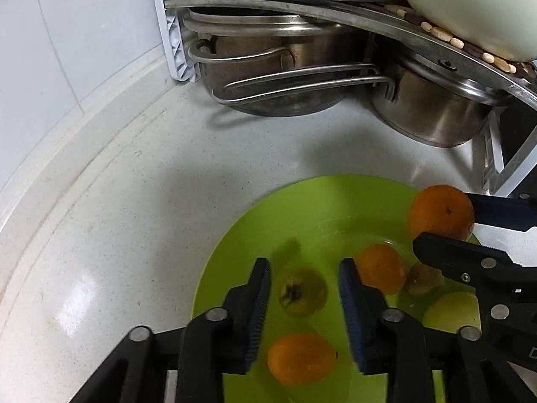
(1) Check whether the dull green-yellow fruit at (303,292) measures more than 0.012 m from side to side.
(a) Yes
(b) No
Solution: a
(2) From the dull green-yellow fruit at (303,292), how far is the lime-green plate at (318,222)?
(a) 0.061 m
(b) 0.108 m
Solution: a
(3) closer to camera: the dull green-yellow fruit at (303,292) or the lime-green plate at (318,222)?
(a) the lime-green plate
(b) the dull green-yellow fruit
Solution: b
